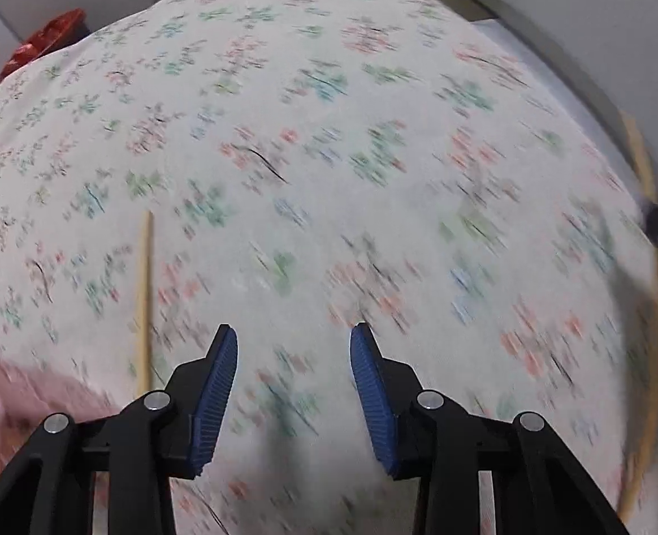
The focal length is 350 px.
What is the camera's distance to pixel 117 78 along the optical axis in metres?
0.27

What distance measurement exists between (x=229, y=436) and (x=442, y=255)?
0.14 meters

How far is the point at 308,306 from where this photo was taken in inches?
7.04

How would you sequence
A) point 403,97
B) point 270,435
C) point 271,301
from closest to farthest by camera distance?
1. point 270,435
2. point 271,301
3. point 403,97

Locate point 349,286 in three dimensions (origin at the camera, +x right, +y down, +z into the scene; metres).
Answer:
(0.010, 0.010, 0.179)

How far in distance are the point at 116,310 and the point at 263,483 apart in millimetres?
138

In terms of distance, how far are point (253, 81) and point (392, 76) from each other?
105 millimetres

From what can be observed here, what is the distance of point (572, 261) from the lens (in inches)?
6.46

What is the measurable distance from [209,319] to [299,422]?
74mm

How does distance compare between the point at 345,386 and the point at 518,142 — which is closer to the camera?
the point at 345,386

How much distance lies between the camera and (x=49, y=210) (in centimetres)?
22.4

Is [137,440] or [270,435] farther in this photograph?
[270,435]

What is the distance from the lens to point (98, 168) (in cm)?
23.0

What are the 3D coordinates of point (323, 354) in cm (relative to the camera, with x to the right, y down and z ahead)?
(-0.2, 4.3, 17.0)

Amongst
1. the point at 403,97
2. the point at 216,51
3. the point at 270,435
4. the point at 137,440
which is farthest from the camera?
the point at 216,51

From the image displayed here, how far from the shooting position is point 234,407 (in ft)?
0.54

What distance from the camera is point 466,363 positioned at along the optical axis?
158mm

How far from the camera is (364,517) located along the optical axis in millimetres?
139

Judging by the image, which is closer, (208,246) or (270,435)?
(270,435)

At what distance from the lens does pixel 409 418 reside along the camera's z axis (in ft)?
0.25

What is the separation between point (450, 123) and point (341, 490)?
221 millimetres

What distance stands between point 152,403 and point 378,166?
174mm

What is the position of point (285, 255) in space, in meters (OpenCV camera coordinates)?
(-0.024, -0.007, 0.190)
